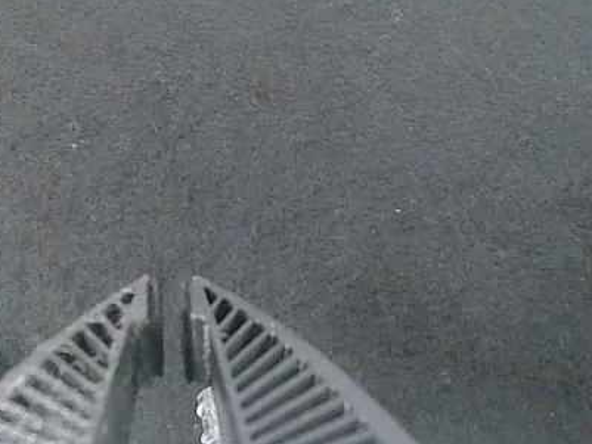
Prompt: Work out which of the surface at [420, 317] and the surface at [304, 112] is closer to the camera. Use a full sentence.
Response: Between the surface at [420, 317] and the surface at [304, 112], the one more in the foreground is the surface at [420, 317].

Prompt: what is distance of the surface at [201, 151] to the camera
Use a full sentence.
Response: From the viewpoint of this photo, the surface at [201, 151] is 0.249 m away.

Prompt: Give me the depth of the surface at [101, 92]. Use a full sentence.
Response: The depth of the surface at [101, 92] is 0.263 m.

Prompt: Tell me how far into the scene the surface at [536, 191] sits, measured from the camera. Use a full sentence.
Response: The distance from the camera to the surface at [536, 191] is 0.241 m.

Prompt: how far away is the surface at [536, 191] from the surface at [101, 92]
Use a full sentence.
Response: The direct distance between the surface at [101, 92] and the surface at [536, 191] works out to 0.167 m.

